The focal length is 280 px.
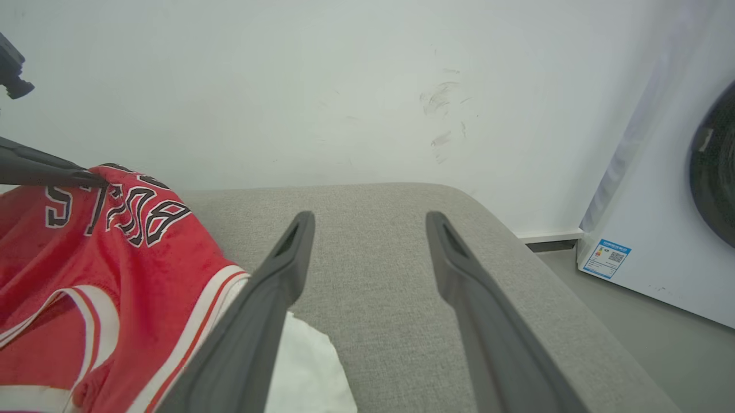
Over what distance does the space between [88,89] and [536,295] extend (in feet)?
2.500

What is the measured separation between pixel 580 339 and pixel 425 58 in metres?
0.520

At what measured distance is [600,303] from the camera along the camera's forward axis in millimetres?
724

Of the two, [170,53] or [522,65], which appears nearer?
[170,53]

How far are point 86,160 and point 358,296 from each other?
25.03 inches

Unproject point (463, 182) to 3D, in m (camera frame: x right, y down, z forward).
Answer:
(0.248, -0.052, 0.708)

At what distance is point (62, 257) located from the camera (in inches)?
9.54

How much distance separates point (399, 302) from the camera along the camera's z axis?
0.830ft

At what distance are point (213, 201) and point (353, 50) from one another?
369 mm

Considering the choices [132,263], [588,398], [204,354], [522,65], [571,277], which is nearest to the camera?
[204,354]

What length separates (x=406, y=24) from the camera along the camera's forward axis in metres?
0.518

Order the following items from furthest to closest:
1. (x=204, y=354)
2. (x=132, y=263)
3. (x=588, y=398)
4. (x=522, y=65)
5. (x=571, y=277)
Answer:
(x=571, y=277) → (x=522, y=65) → (x=132, y=263) → (x=588, y=398) → (x=204, y=354)

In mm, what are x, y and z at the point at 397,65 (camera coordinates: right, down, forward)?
(61, -273, 551)

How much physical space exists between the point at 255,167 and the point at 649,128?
916 mm

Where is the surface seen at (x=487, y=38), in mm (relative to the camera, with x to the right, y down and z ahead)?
(245, -332, 554)

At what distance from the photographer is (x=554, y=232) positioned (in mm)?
854

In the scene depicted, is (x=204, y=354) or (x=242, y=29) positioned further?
(x=242, y=29)

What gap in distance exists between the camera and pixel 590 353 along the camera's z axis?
0.760ft

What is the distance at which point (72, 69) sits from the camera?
1.505 feet

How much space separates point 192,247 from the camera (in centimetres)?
24.5

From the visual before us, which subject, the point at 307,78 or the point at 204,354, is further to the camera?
the point at 307,78

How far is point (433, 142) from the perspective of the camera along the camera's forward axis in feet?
2.105

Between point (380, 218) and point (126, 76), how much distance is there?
20.49 inches
